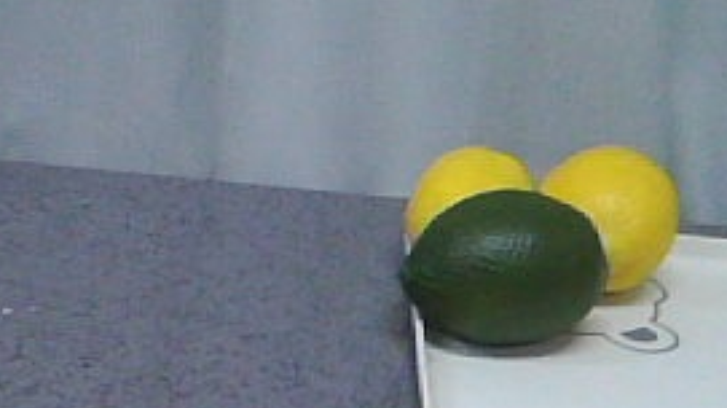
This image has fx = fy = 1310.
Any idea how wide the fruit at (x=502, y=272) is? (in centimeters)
8.4 cm.

